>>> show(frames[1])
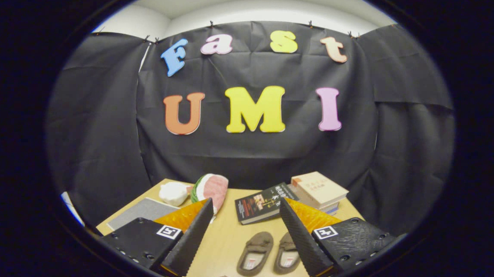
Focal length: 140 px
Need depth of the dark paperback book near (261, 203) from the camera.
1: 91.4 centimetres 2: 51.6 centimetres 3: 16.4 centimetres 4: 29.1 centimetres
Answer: 2
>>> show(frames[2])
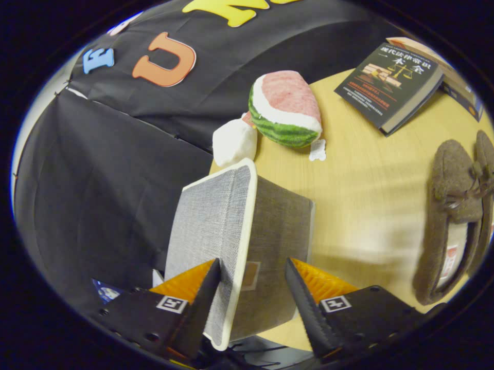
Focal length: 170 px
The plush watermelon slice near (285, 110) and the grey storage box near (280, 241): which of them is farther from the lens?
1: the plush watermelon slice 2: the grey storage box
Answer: 1
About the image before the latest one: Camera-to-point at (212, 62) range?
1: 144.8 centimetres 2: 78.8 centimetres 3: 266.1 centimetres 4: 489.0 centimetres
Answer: 2
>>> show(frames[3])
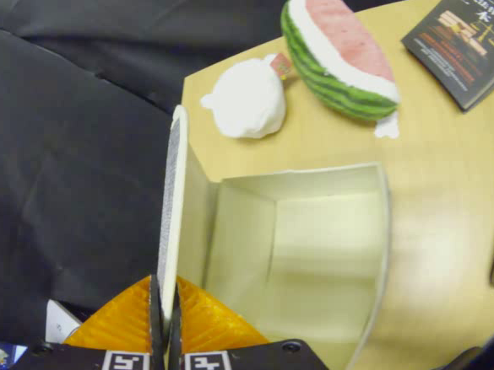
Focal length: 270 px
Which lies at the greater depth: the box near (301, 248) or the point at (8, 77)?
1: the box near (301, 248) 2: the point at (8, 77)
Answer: 2
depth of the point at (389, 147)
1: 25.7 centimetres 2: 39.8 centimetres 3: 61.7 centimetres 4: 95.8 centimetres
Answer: 2
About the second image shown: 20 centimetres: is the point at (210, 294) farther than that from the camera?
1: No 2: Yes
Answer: 1
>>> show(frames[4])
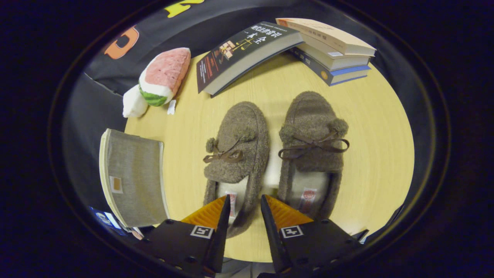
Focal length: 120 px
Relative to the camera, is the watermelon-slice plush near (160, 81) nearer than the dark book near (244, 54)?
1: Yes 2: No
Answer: 2
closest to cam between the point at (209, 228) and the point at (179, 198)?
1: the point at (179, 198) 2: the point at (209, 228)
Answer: 2
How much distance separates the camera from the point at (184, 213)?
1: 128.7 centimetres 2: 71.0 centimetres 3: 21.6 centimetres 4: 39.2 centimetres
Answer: 3
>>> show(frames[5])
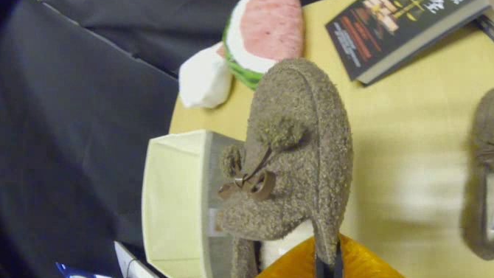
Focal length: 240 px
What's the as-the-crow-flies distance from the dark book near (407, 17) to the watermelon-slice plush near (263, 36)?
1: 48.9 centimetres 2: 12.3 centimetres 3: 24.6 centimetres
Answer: 3
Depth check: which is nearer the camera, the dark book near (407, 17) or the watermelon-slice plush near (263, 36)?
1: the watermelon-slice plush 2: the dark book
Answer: 2
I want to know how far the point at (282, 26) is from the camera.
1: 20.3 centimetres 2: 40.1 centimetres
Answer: 2
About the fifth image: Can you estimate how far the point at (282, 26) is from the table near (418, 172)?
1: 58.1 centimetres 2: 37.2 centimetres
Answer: 2
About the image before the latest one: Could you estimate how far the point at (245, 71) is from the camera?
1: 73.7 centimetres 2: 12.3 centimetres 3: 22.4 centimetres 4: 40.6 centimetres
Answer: 3
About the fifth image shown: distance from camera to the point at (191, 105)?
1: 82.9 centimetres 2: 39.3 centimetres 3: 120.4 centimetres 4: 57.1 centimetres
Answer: 4
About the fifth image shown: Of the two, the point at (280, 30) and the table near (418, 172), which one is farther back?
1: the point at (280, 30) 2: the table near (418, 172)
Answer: 1
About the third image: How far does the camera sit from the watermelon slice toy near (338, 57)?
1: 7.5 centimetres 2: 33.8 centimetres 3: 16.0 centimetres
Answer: 2
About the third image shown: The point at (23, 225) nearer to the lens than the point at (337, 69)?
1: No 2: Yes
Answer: 1
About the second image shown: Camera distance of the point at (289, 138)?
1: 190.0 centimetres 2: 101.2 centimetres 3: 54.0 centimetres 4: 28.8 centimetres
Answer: 4
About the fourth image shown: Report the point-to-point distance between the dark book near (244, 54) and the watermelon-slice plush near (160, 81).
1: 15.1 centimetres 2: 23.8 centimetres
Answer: 2
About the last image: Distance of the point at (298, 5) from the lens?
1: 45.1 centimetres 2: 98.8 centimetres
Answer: 1
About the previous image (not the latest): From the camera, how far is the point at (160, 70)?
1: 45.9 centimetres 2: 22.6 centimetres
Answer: 2
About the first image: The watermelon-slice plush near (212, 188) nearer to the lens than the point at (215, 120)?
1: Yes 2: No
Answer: 1
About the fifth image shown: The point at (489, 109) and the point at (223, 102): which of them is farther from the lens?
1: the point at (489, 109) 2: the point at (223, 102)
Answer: 2
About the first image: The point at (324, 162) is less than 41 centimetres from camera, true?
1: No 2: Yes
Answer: 1
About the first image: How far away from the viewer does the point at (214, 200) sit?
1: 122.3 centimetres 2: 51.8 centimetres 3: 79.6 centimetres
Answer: 2
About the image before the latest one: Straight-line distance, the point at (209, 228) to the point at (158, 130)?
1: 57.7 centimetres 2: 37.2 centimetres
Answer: 2
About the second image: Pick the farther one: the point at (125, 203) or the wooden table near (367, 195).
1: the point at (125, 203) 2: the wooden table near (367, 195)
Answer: 1
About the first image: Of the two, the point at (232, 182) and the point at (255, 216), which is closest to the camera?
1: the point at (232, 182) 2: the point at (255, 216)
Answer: 2
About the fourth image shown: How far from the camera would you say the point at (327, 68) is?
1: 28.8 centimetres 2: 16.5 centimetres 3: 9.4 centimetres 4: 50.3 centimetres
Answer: 2
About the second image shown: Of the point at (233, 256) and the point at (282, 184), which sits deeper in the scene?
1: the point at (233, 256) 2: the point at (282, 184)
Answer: 2
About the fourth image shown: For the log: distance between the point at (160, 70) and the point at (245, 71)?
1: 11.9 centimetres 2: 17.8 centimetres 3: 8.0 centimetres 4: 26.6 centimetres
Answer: 4
